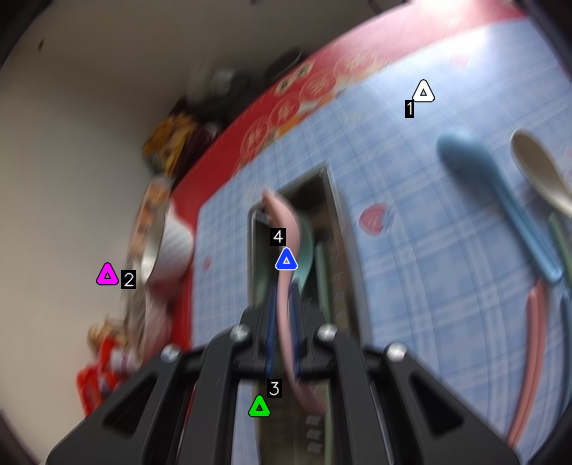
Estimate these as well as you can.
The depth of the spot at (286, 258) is 12 cm.
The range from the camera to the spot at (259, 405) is 14 cm.
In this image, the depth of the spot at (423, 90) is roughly 15 cm.
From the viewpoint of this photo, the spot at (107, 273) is 55 cm away.
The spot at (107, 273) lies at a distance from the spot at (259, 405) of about 69 cm.
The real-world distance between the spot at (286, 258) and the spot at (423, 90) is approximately 22 cm.
